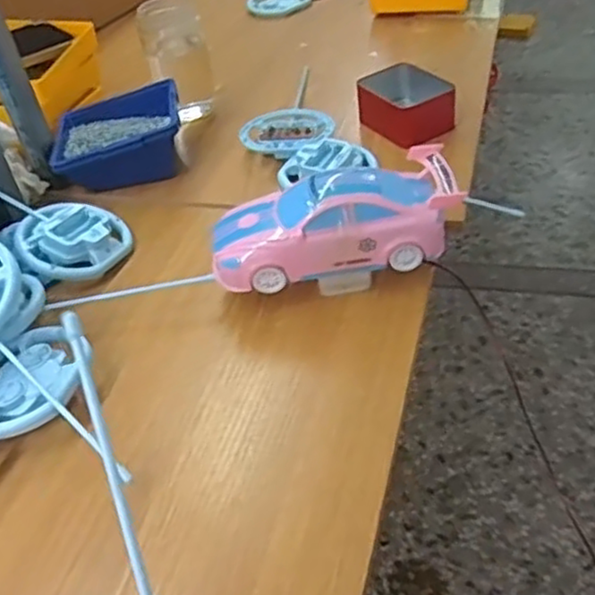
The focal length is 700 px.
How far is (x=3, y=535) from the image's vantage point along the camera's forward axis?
48.4 cm

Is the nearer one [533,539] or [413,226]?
[413,226]

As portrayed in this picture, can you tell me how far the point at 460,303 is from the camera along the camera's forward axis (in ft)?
5.155

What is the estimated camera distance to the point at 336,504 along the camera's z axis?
0.463m

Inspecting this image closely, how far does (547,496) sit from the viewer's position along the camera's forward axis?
1257mm

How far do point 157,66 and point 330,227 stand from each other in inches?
15.63

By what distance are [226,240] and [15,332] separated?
0.193m

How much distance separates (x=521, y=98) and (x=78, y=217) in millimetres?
1710

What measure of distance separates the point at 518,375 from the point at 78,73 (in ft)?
3.370

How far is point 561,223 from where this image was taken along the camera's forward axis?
1.703 m

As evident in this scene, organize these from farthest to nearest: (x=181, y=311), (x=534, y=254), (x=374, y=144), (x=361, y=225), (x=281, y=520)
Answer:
(x=534, y=254), (x=374, y=144), (x=181, y=311), (x=361, y=225), (x=281, y=520)

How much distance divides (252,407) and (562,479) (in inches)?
36.44

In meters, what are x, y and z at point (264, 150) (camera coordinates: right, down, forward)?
(-0.036, -0.161, 0.760)

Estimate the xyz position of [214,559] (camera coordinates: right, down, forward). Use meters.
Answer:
(-0.052, 0.163, 0.449)

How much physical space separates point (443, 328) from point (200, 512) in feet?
3.716

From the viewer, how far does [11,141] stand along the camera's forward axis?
2.499ft

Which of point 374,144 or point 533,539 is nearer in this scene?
point 374,144

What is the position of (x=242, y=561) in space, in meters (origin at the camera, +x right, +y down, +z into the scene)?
(-0.034, 0.163, 0.447)

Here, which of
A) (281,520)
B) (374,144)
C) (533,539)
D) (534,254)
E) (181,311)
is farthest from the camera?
(534,254)

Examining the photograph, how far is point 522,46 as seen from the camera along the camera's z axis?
2.217 m

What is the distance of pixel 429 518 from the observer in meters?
1.264

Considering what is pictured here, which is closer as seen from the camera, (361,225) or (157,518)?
(157,518)

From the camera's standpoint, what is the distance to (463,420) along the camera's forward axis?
139.1 cm
